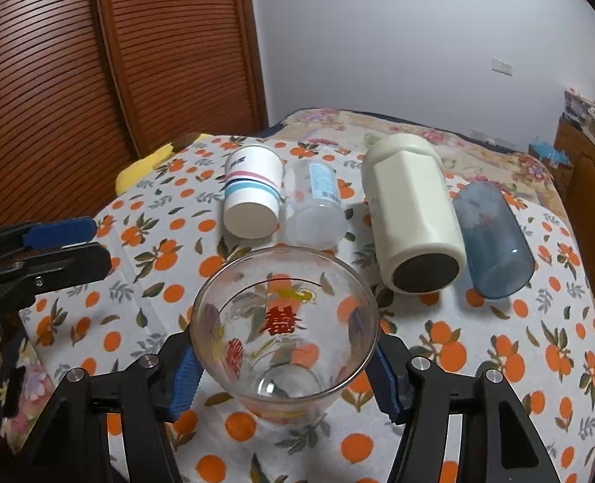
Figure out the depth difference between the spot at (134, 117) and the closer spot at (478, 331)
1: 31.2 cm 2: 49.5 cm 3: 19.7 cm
2

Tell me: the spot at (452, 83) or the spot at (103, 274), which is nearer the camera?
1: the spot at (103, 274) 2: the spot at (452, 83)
1

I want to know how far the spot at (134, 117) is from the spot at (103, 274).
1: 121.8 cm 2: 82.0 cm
2

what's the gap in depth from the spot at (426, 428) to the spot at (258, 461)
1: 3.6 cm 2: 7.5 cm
2

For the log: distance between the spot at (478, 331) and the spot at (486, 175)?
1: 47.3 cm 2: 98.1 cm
2

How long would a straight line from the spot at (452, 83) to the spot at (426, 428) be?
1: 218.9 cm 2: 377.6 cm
1

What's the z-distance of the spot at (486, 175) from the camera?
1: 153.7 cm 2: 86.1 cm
2

